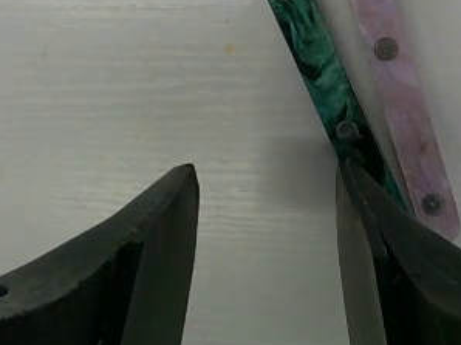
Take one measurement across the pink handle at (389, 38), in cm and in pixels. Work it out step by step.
Physical size ≈ 1.1 cm
Opposite edges: (367, 45), (405, 33)
Apparent size = √((405 - 367)² + (45 - 33)²) = 40 px
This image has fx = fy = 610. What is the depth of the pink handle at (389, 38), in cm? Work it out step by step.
Depth = focal length · physical size / apparent size = 610 · 1.1 / 40 = 16.8 cm
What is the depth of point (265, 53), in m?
0.183
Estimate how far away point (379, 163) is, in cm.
17.6
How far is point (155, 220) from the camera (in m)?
0.104
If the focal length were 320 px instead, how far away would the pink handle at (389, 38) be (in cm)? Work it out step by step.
Depth = focal length · physical size / apparent size = 320 · 1.1 / 40 = 8.8 cm
